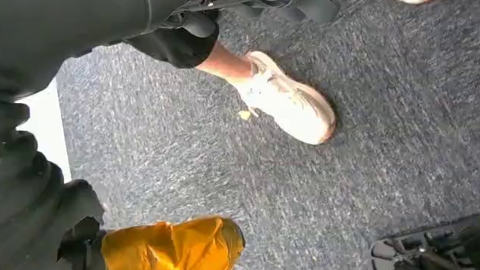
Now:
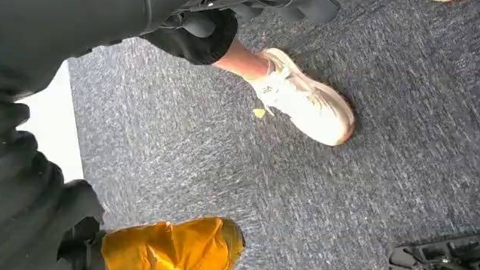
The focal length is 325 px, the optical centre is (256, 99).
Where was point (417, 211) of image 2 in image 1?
[396, 204]
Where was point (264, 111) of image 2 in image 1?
[249, 113]
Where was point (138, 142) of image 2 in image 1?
[126, 148]
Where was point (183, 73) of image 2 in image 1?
[169, 78]
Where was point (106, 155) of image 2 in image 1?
[95, 161]
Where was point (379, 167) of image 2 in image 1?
[360, 163]
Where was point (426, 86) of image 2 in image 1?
[401, 84]
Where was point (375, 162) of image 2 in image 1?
[356, 159]
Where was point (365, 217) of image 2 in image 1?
[348, 213]
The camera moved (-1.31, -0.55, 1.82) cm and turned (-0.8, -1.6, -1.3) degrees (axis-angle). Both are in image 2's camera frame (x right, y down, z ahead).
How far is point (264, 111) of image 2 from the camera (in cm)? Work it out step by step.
Same point in image 1: (249, 113)
Lens distortion: small
With the camera's turn undone = (249, 113) rotated by (0.8, 1.6, 1.3) degrees = (258, 108)
Disparity in x = 258 - 264 = -6 px, too small to triangulate
Estimated depth ≈ 71.9 cm
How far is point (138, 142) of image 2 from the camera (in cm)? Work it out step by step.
Same point in image 1: (126, 148)
Lens distortion: small
With the camera's turn undone = (126, 148) rotated by (0.8, 1.6, 1.3) degrees = (136, 140)
Disparity in x = 136 - 138 = -2 px, too small to triangulate
Estimated depth ≈ 100.4 cm
